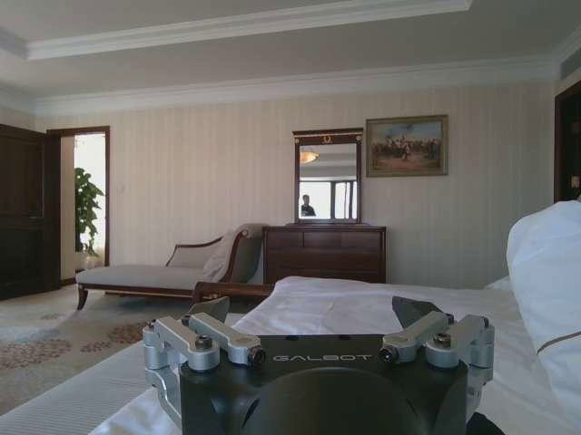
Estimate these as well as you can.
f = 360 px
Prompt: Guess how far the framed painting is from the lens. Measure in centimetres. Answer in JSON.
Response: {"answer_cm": 364}

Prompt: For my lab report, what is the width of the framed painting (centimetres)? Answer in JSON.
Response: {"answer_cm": 79}

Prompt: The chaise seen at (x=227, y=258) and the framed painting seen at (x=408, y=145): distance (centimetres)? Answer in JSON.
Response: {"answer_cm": 214}

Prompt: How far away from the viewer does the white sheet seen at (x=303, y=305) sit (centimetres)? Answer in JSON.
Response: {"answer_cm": 132}

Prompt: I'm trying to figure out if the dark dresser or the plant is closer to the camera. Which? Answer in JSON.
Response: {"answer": "dark dresser"}

